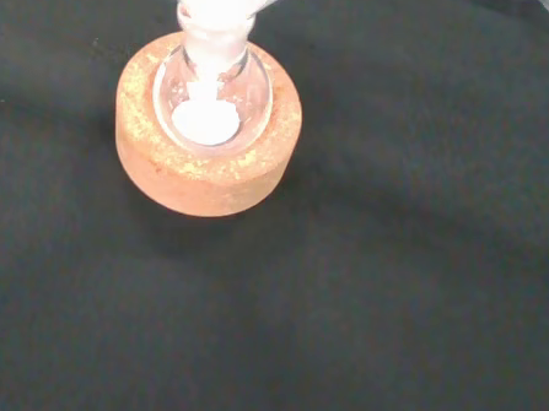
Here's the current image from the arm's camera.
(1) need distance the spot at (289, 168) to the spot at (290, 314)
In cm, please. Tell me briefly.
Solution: Roughly 7.2 cm in a straight line.
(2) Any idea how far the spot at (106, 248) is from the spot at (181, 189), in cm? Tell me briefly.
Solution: Roughly 4.0 cm.
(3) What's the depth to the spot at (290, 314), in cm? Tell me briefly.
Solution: 31.3 cm, roughly.
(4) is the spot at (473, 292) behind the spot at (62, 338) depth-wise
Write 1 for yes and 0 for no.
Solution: 1
